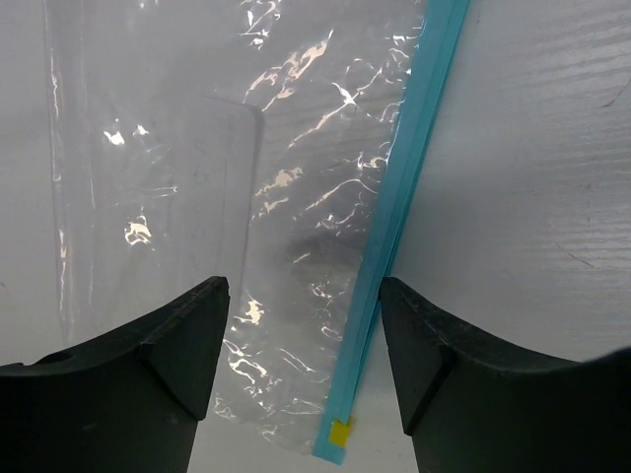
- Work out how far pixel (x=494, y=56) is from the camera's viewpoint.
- 122 millimetres
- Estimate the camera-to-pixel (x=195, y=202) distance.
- 179 millimetres
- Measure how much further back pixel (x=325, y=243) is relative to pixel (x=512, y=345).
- 81 millimetres
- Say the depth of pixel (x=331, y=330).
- 178 millimetres
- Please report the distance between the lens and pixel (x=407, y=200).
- 146 millimetres
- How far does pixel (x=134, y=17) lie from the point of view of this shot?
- 159 millimetres
